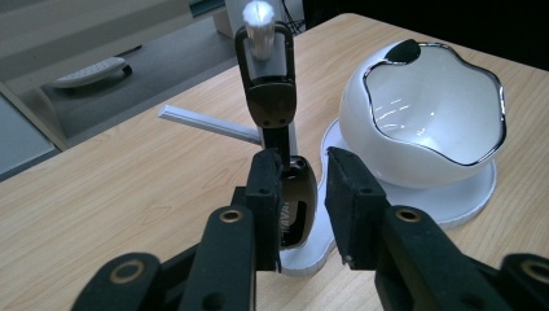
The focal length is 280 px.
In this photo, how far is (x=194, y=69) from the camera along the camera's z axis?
5.497 feet

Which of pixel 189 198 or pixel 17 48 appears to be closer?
pixel 189 198

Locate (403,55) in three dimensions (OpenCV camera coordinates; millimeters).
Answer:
(105, -82, 229)

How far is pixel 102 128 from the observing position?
1.392 m

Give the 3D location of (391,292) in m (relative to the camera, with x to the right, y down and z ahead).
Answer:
(0.028, 0.033, 0.068)

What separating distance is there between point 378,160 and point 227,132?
13.5cm

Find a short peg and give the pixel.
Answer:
(257,30)

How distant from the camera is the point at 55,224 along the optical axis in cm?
29.9

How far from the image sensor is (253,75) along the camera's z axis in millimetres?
119

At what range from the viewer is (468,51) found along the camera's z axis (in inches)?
16.85

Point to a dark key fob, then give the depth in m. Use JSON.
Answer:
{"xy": [294, 207], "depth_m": 0.167}

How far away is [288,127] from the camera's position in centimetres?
13.9

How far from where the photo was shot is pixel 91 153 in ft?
1.215

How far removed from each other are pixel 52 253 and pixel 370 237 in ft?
1.065

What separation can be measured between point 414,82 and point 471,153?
88mm

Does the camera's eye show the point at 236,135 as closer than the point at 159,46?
Yes

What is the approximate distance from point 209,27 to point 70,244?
6.813 feet

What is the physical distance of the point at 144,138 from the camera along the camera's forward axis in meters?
0.379

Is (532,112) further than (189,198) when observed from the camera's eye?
Yes
